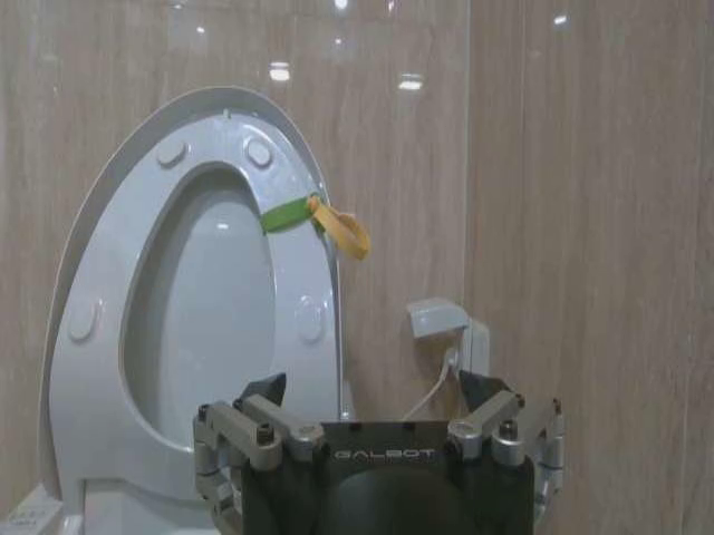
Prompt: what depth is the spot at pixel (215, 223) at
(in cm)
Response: 55.0cm

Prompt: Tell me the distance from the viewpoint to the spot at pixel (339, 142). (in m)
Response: 0.813m

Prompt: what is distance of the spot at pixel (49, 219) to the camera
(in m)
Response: 0.771m

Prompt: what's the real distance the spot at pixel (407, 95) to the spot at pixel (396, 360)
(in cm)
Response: 45.7cm

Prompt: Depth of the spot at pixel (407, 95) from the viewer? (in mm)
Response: 827mm

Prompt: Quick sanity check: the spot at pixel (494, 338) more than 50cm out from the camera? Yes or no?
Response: yes

